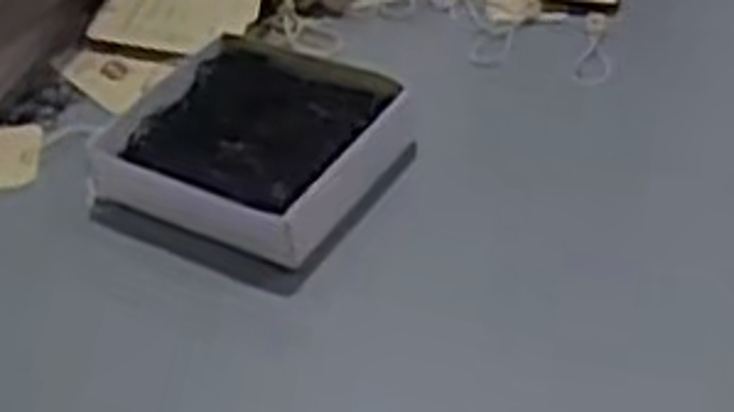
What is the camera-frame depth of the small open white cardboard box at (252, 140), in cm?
65.3
